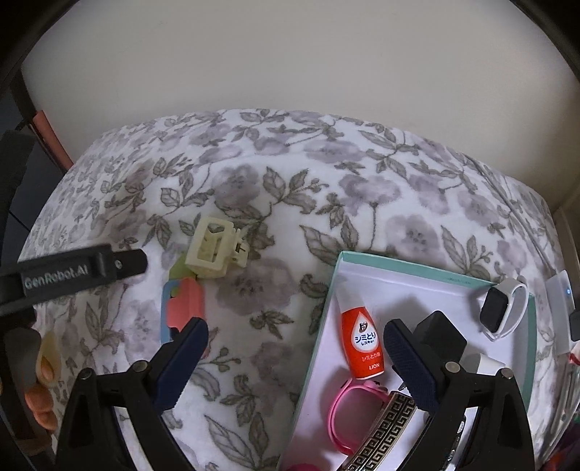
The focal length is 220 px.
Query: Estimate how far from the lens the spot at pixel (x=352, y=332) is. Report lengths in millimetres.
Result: Maybe 146 millimetres.
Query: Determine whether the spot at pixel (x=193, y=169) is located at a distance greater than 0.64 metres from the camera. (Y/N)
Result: N.
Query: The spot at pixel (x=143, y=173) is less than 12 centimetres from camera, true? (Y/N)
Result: N.
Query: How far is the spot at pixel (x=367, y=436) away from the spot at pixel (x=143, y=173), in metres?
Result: Straight line: 0.430 metres.
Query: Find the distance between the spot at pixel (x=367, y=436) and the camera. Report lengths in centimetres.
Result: Roughly 10.1 centimetres.
